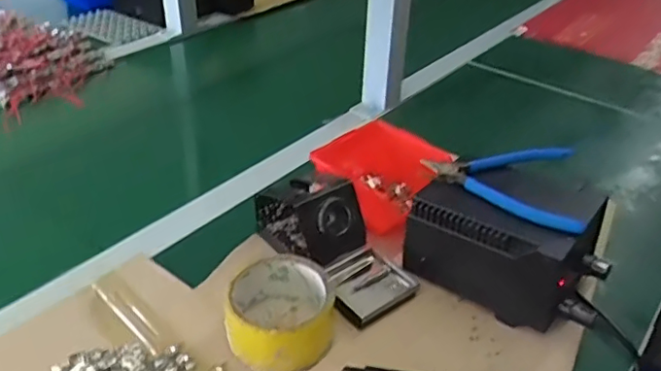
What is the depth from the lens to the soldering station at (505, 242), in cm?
52.7
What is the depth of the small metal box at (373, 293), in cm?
52.1
